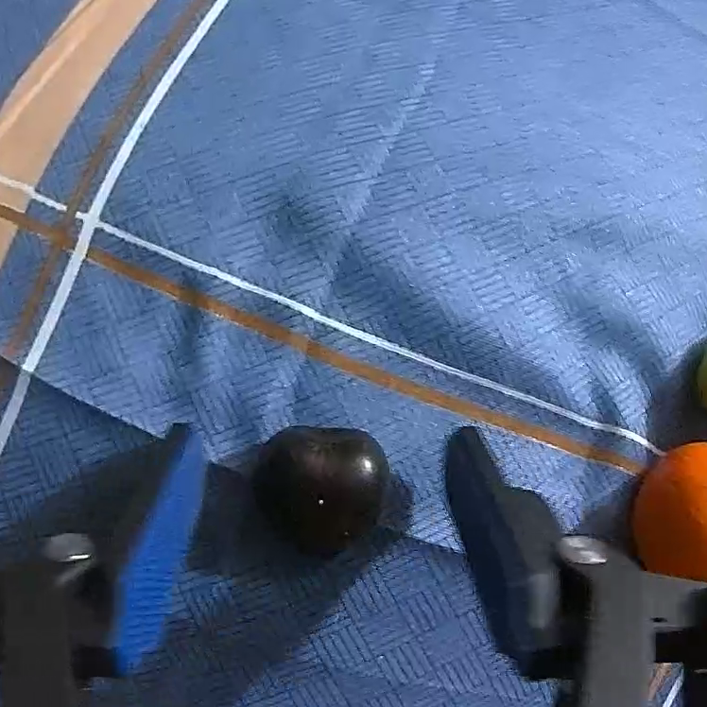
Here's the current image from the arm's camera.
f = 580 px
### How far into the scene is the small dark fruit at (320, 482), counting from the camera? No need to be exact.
About 11 cm.

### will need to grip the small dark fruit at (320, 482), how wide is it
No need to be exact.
About 3 cm.

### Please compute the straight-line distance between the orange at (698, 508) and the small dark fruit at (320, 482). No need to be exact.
About 9 cm.

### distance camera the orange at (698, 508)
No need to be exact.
About 11 cm.

